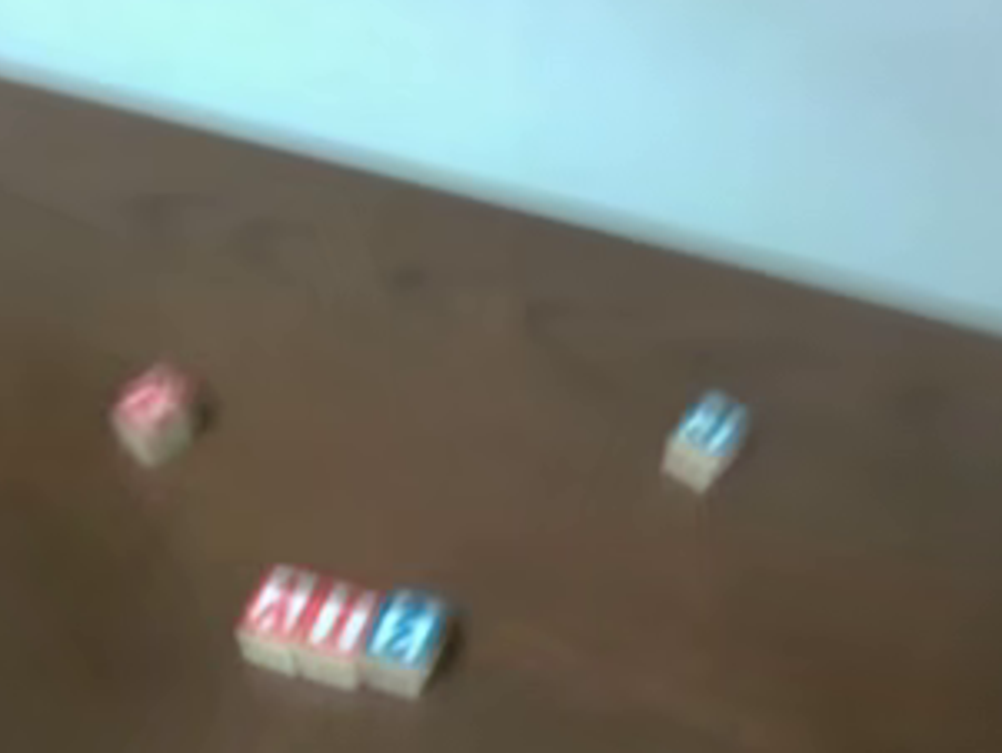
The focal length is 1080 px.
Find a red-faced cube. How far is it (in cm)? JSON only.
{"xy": [161, 401], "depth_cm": 60.2}
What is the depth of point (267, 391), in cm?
65.5
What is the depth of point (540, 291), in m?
0.718
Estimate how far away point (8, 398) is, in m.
0.645
